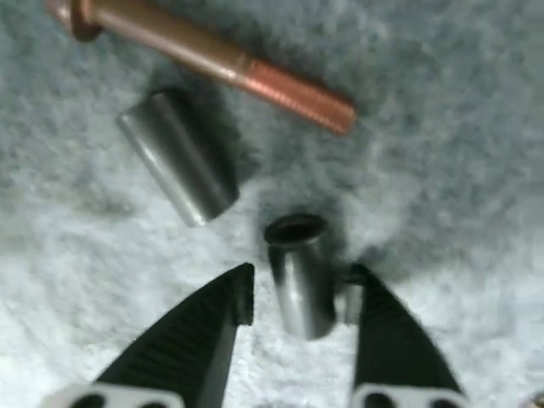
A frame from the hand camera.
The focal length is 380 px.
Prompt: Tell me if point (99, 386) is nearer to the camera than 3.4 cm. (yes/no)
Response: No

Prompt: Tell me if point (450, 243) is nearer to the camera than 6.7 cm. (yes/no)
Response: No

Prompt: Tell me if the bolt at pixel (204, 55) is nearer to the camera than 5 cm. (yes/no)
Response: No

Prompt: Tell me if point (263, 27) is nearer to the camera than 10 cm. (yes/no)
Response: Yes

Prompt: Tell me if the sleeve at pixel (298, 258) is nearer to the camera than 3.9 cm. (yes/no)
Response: No

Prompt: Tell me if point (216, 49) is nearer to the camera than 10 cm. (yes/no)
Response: Yes

